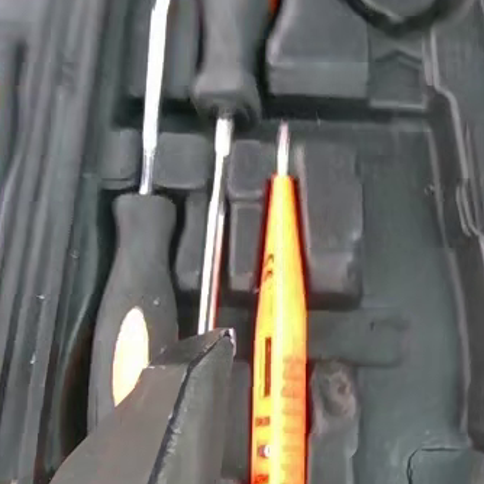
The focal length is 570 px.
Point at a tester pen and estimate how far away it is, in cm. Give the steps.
Location: (277, 348)
Edge pixels: (256, 331), (308, 332)
Size in the image = √((308 − 256)² + (332 − 331)²) = 52 px
True size ≈ 1.5 cm
Distance from the camera = focal length × true size ÷ size in the image = 570 × 1.5 ÷ 52 = 16.4 cm
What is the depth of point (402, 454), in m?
0.173
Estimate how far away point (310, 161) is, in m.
0.182
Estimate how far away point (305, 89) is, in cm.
19.7
